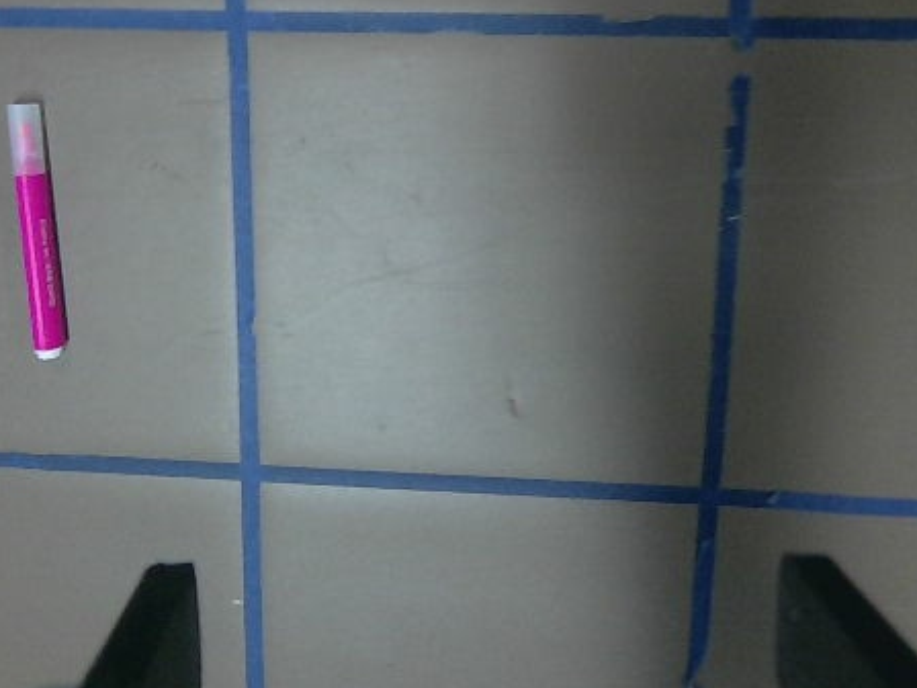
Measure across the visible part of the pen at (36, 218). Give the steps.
Physical size ≈ 13.2 cm
Opposite edges: (23, 100), (53, 357)
Size in the image = sqrt((53 - 23)^2 + (357 - 100)^2) = 259 px
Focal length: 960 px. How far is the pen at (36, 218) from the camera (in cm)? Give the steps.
Distance from the camera = focal length * physical size / size in the image = 960 * 13.2 / 259 = 48.9 cm
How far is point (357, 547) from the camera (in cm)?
52.1
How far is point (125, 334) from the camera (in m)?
0.502
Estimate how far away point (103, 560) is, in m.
0.536
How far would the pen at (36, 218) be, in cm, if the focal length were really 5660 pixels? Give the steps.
Distance from the camera = focal length * physical size / size in the image = 5660 * 13.2 / 259 = 288.5 cm
